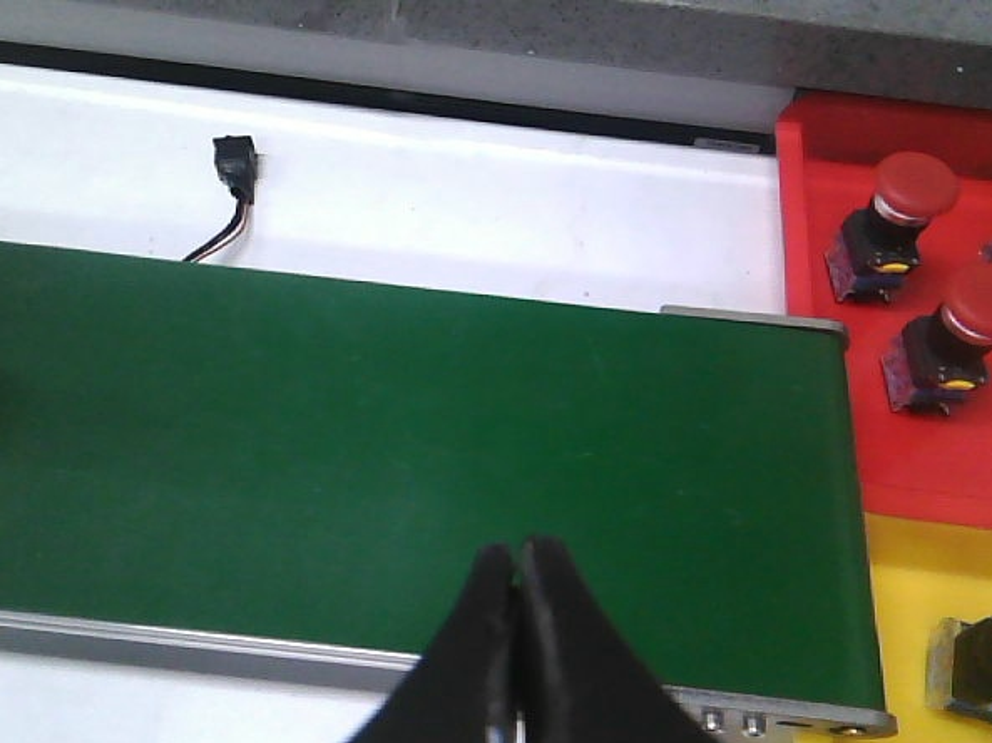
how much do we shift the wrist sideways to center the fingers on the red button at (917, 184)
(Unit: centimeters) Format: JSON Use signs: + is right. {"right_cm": 17.4}
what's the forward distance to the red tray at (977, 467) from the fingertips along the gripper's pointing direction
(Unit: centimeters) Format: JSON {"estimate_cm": 25.1}
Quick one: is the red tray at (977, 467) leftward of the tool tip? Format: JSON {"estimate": false}
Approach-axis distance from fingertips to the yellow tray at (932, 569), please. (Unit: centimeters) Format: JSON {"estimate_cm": 21.1}
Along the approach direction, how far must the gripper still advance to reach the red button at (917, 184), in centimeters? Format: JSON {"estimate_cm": 28.3}
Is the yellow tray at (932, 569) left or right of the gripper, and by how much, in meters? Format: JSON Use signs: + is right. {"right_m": 0.175}
